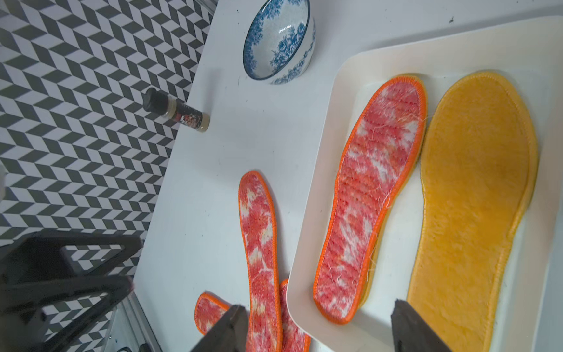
**quick q: the spot at pixel (549,8) under 9 centimetres from the cam?**
No

**Work out how far the spot at pixel (235,28) is from the spot at pixel (516,220).**
Roughly 53.3 centimetres

**What's the length of the vector from the spot at pixel (153,202) to the spot at pixel (549,8)?**
Roughly 76.3 centimetres

**How far away from the viewer does the spot at pixel (53,11) sit?**
Roughly 43.7 centimetres

**How far does the spot at pixel (396,52) sit from the spot at pixel (53,11)?**
Roughly 58.0 centimetres

